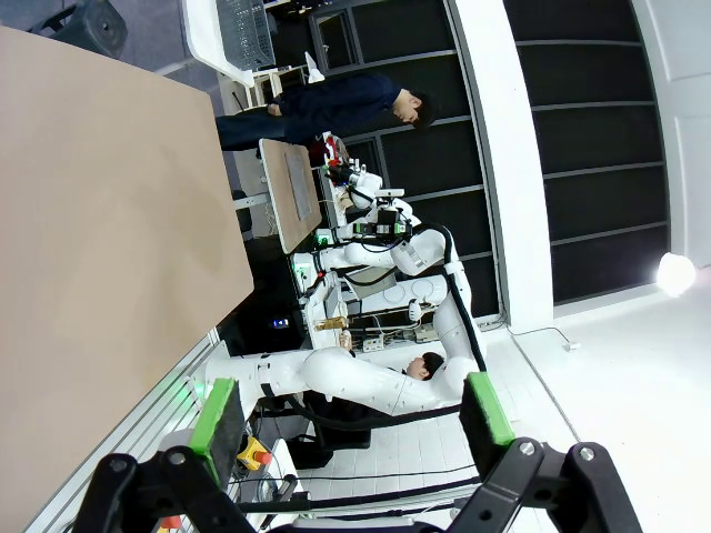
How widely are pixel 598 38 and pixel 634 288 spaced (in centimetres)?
324.8

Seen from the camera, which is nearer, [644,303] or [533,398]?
[533,398]

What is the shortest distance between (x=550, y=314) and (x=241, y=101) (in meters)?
4.254

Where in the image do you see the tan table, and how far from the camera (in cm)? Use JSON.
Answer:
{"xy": [99, 222], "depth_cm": 53.7}

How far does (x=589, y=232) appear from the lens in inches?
171.90

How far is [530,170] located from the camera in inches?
162.12

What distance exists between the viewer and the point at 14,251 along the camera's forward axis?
1.188ft

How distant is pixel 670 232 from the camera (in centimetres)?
419.1

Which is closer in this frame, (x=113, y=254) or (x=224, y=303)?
(x=113, y=254)

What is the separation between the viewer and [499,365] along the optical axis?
3.987 meters

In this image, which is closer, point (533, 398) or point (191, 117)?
point (191, 117)

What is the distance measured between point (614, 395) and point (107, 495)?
379.5cm

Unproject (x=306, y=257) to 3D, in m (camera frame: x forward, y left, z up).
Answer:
(2.145, 0.245, 0.104)

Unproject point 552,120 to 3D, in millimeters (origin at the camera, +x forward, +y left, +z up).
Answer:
(4055, -2336, 1818)

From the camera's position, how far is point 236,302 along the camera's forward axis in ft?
3.341

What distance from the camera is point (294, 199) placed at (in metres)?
2.258

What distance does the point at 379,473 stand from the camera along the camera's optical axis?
113.69 inches

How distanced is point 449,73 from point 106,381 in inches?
185.23
